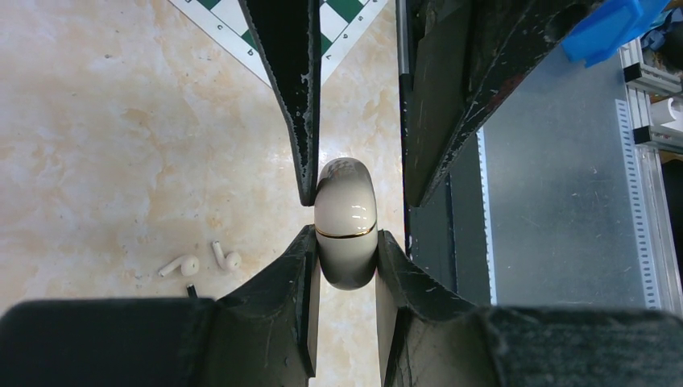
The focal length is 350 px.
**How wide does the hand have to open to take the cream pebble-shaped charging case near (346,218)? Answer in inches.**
0.8 in

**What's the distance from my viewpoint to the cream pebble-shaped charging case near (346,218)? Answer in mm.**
116 mm

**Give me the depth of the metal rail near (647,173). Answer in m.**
0.648 m

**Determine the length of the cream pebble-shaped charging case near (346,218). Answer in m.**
0.051 m

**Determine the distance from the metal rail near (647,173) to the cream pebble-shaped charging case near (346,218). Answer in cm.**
77.9 cm

